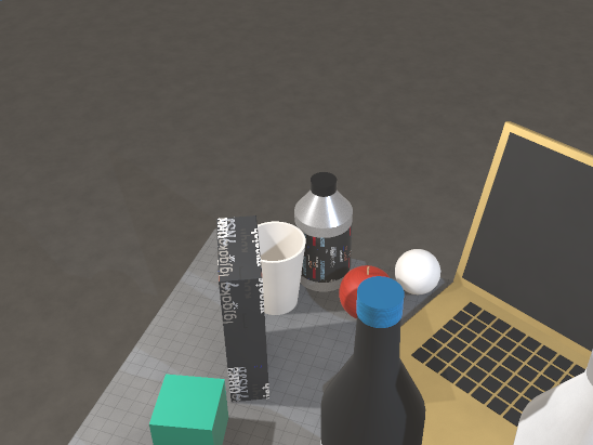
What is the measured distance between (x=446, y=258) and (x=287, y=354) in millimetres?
1377

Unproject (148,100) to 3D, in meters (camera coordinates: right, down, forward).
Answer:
(-0.560, -0.464, 2.877)

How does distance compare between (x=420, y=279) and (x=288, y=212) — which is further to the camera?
(x=288, y=212)

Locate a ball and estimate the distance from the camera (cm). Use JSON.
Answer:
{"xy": [418, 272], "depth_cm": 88.1}

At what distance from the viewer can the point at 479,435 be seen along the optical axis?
74.9cm

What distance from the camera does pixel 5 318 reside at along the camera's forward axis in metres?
2.00

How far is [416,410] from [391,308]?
104mm

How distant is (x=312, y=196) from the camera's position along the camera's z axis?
866 millimetres

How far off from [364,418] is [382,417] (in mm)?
13

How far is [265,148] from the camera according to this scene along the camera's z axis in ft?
8.54

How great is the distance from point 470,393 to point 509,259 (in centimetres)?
16.3

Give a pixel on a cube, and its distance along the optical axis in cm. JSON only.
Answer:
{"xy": [189, 420], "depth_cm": 71.2}

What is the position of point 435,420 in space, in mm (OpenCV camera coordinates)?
(137, 195, 763)

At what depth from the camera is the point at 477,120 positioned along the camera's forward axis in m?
2.72

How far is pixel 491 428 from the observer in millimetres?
755

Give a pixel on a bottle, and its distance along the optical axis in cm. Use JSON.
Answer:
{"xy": [372, 411], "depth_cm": 52.6}

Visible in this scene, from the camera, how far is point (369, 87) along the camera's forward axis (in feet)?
9.61

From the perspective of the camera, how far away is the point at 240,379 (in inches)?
30.63
